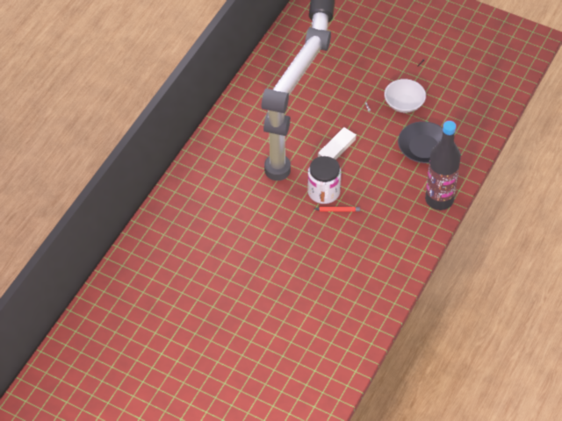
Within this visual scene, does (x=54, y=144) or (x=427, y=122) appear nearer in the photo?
(x=427, y=122)

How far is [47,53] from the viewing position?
5.236m

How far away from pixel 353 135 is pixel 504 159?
3.763ft

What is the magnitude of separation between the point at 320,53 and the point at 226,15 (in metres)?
0.364

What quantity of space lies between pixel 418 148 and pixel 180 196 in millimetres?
649

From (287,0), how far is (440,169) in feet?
2.876

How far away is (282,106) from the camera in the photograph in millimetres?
3617

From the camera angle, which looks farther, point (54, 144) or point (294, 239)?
point (54, 144)

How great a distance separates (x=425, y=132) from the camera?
3.964m

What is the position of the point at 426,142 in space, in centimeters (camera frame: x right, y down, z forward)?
(39.0, -18.3, 394.8)

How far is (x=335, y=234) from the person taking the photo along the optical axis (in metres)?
3.778

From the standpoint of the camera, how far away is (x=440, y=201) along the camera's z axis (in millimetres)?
3789

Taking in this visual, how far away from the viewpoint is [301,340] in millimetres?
3593

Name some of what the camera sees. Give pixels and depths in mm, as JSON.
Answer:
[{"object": "bottle", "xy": [443, 170], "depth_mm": 3684}, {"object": "block", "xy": [338, 144], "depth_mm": 3925}]

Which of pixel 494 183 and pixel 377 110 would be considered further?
pixel 494 183

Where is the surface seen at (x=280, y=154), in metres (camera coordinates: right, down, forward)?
(-0.001, -0.144, 3.812)

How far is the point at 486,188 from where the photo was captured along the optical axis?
15.989 feet

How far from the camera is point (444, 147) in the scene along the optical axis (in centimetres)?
364.4
